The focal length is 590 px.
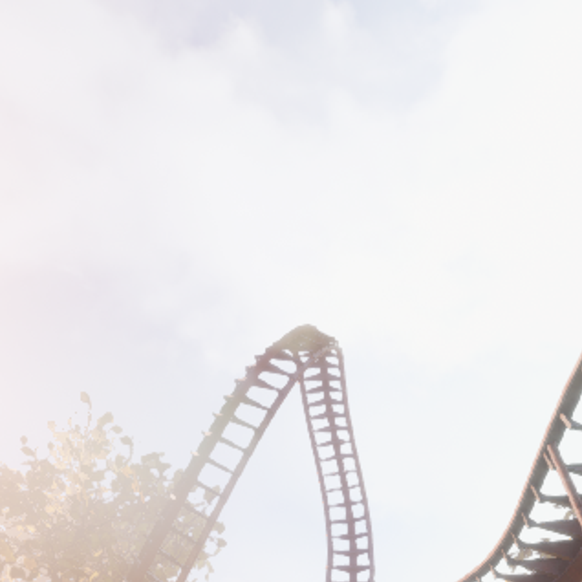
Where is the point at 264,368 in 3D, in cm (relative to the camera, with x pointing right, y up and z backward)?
(-114, -324, -2301)

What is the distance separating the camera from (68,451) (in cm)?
2926

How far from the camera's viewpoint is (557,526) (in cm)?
1127

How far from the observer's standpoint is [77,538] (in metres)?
20.8

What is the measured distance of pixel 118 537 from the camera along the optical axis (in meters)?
26.3

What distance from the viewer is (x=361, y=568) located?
28.1m

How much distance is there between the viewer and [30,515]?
75.1ft

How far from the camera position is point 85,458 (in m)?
29.4

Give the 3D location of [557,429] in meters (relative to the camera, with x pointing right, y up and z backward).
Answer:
(4.58, -2.48, -10.28)

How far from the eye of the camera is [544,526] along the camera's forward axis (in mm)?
11281

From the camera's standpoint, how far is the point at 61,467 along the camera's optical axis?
28635 millimetres
